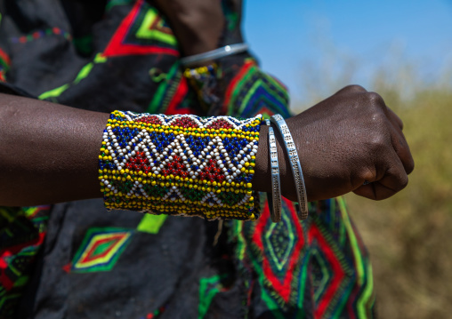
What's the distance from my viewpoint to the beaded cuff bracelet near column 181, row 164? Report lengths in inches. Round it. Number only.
16
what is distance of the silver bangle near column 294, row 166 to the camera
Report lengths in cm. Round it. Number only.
40
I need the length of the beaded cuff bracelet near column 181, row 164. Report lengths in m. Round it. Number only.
0.10
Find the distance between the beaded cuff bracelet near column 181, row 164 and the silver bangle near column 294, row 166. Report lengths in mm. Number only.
71
